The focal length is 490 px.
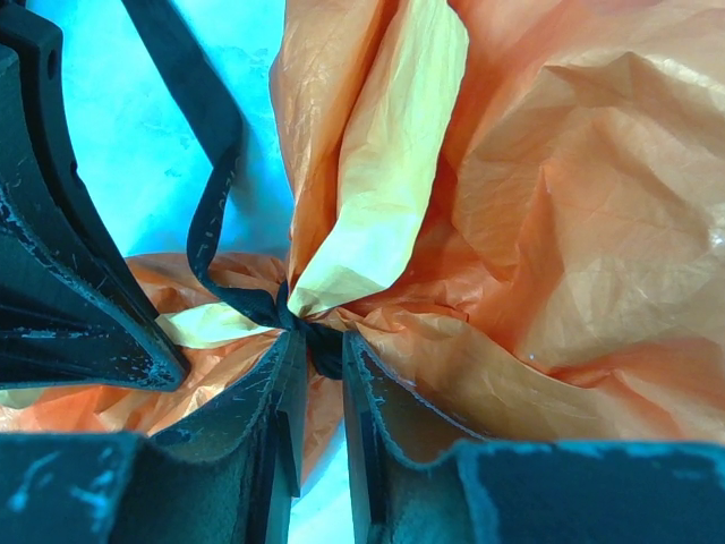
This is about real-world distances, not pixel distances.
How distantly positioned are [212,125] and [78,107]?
93 millimetres

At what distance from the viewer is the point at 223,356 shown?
0.556 ft

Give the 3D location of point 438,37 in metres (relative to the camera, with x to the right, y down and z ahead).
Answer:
(0.018, -0.054, 0.114)

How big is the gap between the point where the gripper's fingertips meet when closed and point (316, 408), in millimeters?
35

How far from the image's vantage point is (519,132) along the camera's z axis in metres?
0.102

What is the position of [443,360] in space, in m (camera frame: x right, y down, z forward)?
(0.020, 0.022, 0.125)

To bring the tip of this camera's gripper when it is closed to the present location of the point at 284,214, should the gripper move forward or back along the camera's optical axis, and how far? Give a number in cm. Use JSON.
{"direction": "forward", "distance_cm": 5.7}

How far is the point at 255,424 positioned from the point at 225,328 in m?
0.087

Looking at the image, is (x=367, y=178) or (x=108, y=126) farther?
(x=108, y=126)

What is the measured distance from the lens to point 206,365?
17.2 centimetres

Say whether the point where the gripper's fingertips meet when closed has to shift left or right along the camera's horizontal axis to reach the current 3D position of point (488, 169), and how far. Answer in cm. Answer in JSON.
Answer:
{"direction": "right", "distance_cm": 4.1}

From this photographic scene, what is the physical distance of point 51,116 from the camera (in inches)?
4.94

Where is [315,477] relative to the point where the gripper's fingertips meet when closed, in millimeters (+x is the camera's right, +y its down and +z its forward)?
(-5, 56, 36)

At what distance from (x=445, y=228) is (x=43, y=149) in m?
0.110

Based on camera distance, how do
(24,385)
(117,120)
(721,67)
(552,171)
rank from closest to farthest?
(721,67) → (552,171) → (24,385) → (117,120)

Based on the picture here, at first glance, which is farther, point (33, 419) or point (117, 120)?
point (117, 120)

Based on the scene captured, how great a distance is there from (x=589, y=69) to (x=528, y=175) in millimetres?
26

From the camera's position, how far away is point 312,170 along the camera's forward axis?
0.133 metres

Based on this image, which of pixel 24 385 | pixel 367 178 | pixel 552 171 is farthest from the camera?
pixel 24 385

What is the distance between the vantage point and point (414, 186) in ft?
0.402

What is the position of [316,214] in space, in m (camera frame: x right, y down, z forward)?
(-0.013, -0.016, 0.138)

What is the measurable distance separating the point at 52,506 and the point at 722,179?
0.092 m

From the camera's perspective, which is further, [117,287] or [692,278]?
[117,287]

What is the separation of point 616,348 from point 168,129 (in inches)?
8.52

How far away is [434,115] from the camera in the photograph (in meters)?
0.117

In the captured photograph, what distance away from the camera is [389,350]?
135mm

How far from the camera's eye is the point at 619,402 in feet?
0.286
